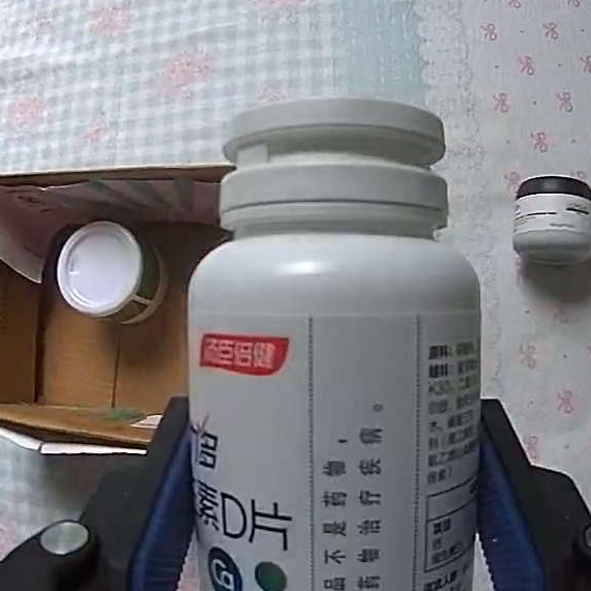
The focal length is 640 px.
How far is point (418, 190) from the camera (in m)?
0.094
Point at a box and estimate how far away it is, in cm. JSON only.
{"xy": [50, 372], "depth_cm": 48.0}
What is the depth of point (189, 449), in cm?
9.8
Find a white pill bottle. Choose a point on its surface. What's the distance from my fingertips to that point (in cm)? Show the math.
Where the fingertips would meet: pixel (333, 429), depth ≈ 12.9 cm
White pill bottle: pixel (331, 321), depth ≈ 8.2 cm
Ahead = object depth - fingertip depth = 8.2 - 12.9 = -4.7 cm
Right of the fingertips ≈ -0.1 cm
Down from the fingertips ≈ -2.8 cm
Total distance = √(ahead² + right² + down²) = √((-4.7)² + (-0.1)² + (-2.8)²) = 5.5 cm
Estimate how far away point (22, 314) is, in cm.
46.4
